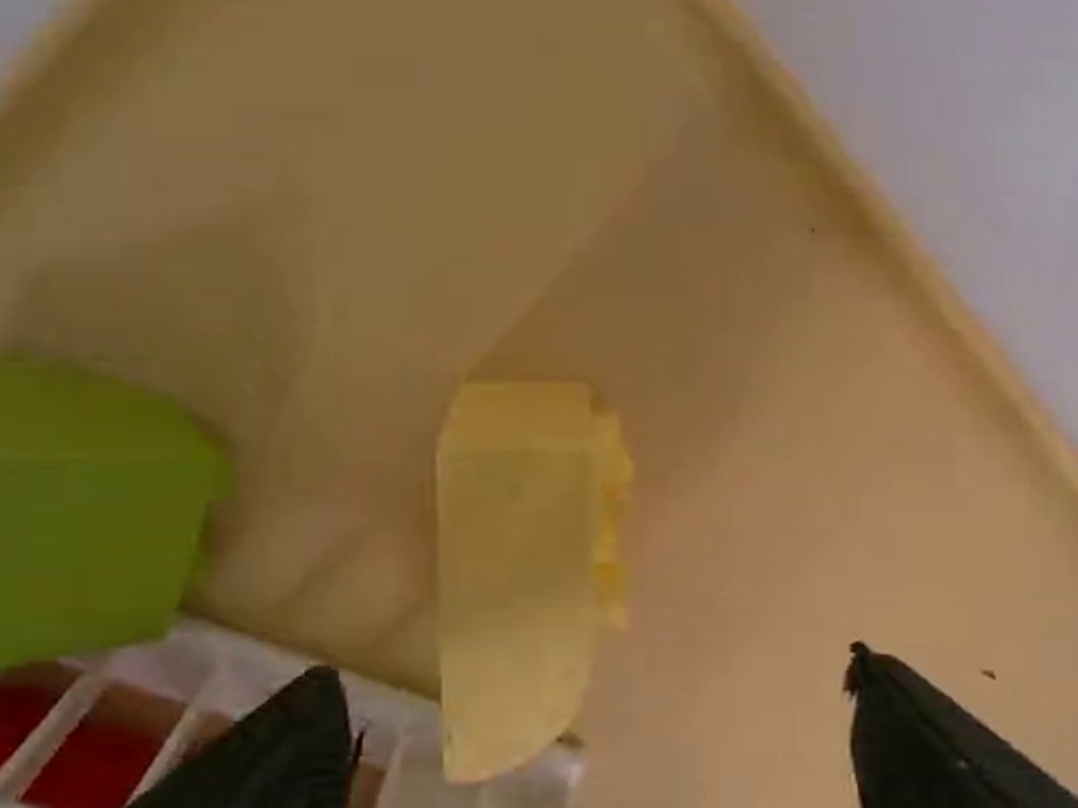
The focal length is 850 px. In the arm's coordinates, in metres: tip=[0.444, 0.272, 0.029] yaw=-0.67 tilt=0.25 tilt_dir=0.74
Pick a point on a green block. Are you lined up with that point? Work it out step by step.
Green block: pixel (87, 523)
Where the gripper would land: (597, 629)
Offset right in the image ≈ -0.067 m
Offset up in the image ≈ 0.016 m
Image right, in the arm's axes = (cos(yaw), sin(yaw)) = (cos(-0.67), sin(-0.67)) = (0.784, -0.621)
Image up, in the arm's axes = (-sin(yaw), cos(yaw)) = (0.621, 0.784)
Move = offset right · image right + offset up · image up = -0.067 · (0.784, -0.621) + 0.016 · (0.621, 0.784) = (-0.043, 0.054) m
New position = tip + move = (0.444, 0.272) + (-0.043, 0.054) = (0.401, 0.326) m
Distance to move = √((-0.043)² + 0.054²) = 0.069 m
Lined up (within 0.02 m)? 0.069 ≥ 0.02, so no
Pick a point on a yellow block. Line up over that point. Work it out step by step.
Yellow block: pixel (515, 588)
Where the gripper would land: (597, 629)
Offset right in the image ≈ -0.011 m
Offset up in the image ≈ 0.006 m
Image right, in the arm's axes = (cos(yaw), sin(yaw)) = (cos(-0.67), sin(-0.67)) = (0.784, -0.621)
Image up, in the arm's axes = (-sin(yaw), cos(yaw)) = (0.621, 0.784)
Move = offset right · image right + offset up · image up = -0.011 · (0.784, -0.621) + 0.006 · (0.621, 0.784) = (-0.005, 0.012) m
New position = tip + move = (0.444, 0.272) + (-0.005, 0.012) = (0.439, 0.284) m
Distance to move = √((-0.005)² + 0.012²) = 0.013 m
Lined up to begin with (within 0.02 m)? 0.013 < 0.02, so yes
